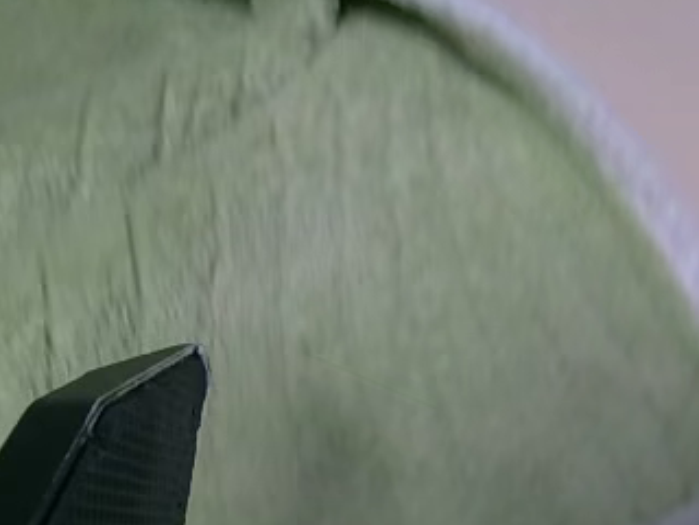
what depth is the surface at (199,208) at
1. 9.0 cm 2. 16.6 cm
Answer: 2.
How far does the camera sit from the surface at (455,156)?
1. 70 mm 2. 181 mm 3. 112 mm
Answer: 2.
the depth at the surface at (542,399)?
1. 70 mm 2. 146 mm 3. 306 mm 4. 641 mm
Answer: 2.
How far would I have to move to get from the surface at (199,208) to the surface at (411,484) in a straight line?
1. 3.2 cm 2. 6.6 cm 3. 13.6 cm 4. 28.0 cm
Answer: 2.
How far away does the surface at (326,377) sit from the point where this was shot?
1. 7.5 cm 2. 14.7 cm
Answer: 2.
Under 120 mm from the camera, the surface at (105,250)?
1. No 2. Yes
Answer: 1.
